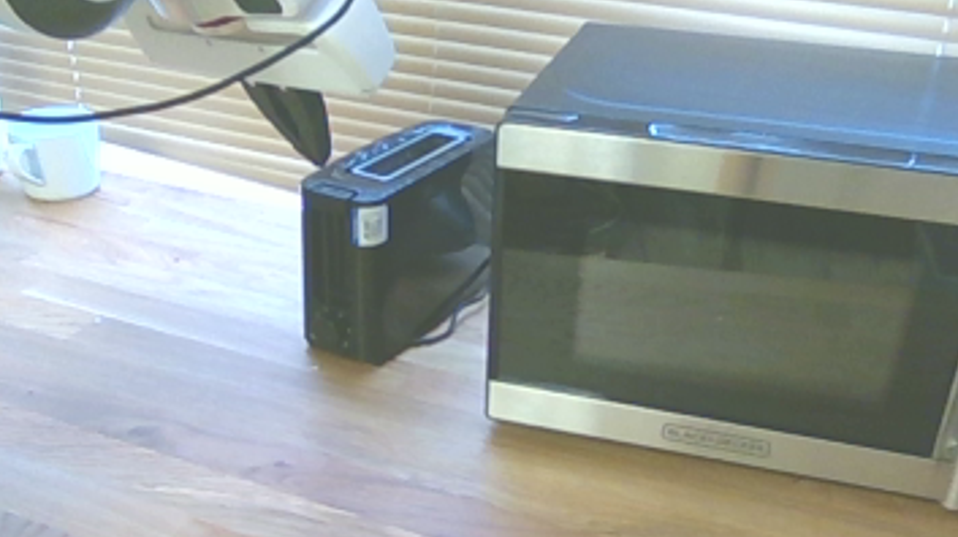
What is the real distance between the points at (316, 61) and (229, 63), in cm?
7.9
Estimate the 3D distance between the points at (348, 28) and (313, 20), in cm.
2.2
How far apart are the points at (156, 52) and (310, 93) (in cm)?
11.2
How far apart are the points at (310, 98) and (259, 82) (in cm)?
3.7
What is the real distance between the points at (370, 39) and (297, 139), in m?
0.148
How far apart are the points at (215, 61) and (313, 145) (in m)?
0.094
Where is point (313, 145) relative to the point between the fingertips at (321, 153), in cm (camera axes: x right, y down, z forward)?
-0.3, -0.1, -2.6
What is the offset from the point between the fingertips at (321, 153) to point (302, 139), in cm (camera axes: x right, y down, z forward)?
-1.1, -0.6, -2.4
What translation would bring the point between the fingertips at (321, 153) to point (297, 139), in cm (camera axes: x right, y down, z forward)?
-1.5, -0.6, -2.3
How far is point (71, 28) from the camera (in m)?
0.549
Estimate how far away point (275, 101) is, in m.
0.753
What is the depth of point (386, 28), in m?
0.668
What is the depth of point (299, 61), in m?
0.684
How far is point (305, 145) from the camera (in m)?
0.789
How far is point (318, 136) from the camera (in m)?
0.778
